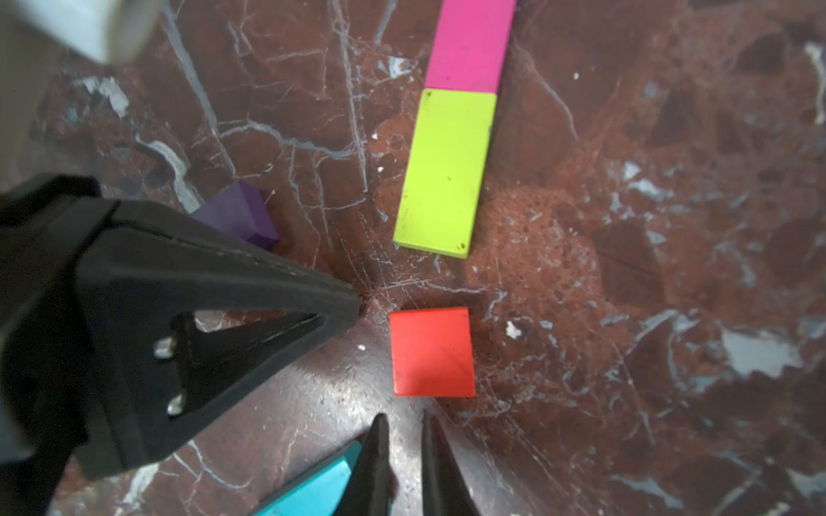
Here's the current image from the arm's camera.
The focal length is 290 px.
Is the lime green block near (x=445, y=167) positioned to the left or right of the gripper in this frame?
Right.

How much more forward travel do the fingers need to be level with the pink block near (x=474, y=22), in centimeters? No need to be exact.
8 centimeters.

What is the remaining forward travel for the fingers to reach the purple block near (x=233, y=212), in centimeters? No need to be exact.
7 centimeters.

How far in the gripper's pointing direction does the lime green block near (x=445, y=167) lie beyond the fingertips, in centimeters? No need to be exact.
5 centimeters.

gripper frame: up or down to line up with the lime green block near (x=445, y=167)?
Up.

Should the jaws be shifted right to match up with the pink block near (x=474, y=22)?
Yes.

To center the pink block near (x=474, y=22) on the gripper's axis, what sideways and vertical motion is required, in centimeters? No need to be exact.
3 centimeters to the right / 11 centimeters up.

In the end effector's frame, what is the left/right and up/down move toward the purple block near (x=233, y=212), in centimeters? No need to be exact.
8 centimeters to the left / 5 centimeters up.

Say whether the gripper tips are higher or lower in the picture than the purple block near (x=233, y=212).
Lower.

